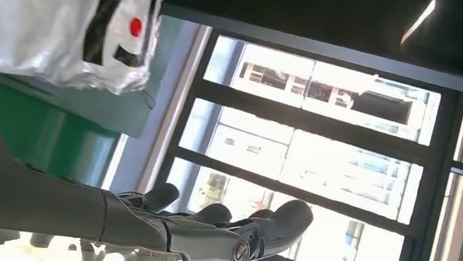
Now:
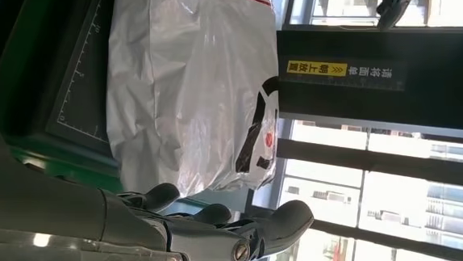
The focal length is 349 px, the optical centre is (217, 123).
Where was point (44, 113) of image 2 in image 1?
out of view
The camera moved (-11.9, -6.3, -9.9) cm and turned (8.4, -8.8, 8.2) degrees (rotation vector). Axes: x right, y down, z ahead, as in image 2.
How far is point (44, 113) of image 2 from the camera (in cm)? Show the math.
In image 1: out of view, so can't triangulate
Depth ≈ 30.1 cm
